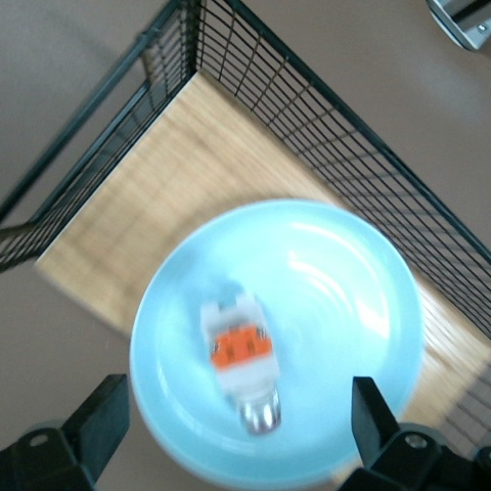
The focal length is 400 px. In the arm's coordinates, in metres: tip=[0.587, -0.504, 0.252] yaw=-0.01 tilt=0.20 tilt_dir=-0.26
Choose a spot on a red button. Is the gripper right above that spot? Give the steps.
Red button: pixel (239, 353)
Where the gripper would land: (226, 349)
Offset right in the picture ≈ 0.008 m
Offset up in the picture ≈ -0.003 m
Picture right, in the arm's axes = (cos(yaw), sin(yaw)) = (cos(-0.01), sin(-0.01)) = (1.000, -0.010)
Picture up, in the arm's axes = (-sin(yaw), cos(yaw)) = (0.010, 1.000)
Move = offset right × picture right + offset up × picture up = 0.008 × (1.000, -0.010) + (-0.003) × (0.010, 1.000) = (0.008, -0.003) m
Target = tip + move = (0.587, -0.504) + (0.008, -0.003) = (0.595, -0.507) m
Distance to move = √(0.008² + (-0.003)²) = 0.009 m
Lined up (within 0.02 m)? 0.009 < 0.02, so yes
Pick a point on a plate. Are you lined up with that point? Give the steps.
Plate: pixel (344, 308)
Where the gripper would land: (226, 349)
Offset right in the picture ≈ 0.081 m
Offset up in the picture ≈ 0.009 m
Picture right, in the arm's axes = (cos(yaw), sin(yaw)) = (cos(-0.01), sin(-0.01)) = (1.000, -0.010)
Picture up, in the arm's axes = (-sin(yaw), cos(yaw)) = (0.010, 1.000)
Move = offset right × picture right + offset up × picture up = 0.081 × (1.000, -0.010) + 0.009 × (0.010, 1.000) = (0.081, 0.008) m
Target = tip + move = (0.587, -0.504) + (0.081, 0.008) = (0.668, -0.496) m
Distance to move = √(0.081² + 0.008²) = 0.081 m
Lined up (within 0.02 m)? 0.081 ≥ 0.02, so no
